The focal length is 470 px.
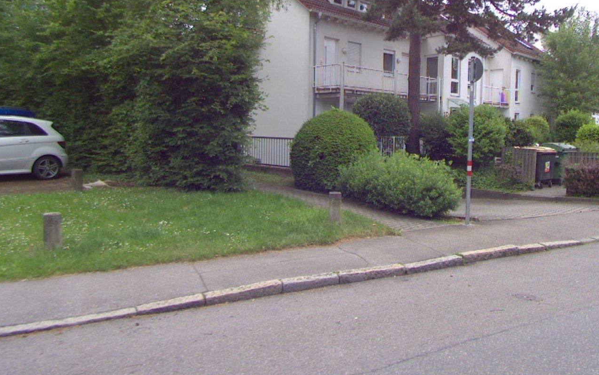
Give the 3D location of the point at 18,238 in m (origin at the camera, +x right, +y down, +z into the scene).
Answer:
(-3.70, 0.63, 6.53)

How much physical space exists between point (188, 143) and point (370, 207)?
13.0ft

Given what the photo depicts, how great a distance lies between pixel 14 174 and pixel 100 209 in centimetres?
638

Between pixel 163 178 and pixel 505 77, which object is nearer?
pixel 163 178

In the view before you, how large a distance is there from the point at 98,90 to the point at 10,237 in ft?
21.1

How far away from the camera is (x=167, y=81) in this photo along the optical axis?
9.73 meters

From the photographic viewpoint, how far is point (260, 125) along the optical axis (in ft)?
74.7

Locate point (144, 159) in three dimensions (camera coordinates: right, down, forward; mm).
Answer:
(-3607, -642, 11162)

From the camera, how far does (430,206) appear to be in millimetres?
8856

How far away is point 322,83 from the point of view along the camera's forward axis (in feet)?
68.5

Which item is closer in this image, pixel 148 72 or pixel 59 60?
pixel 148 72

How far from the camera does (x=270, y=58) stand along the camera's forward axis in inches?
856

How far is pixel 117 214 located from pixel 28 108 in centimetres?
952

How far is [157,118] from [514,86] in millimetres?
26787

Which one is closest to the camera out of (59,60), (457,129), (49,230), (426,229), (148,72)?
(49,230)

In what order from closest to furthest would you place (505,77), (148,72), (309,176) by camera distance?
(148,72), (309,176), (505,77)

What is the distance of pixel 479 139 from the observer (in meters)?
15.3

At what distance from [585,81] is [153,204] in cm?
2882

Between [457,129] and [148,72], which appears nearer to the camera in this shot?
[148,72]

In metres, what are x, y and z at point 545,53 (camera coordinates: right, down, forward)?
(16.38, -8.50, 29.31)

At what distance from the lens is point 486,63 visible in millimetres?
29995

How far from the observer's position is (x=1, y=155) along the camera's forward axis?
39.5 feet

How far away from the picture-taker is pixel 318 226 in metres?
7.32
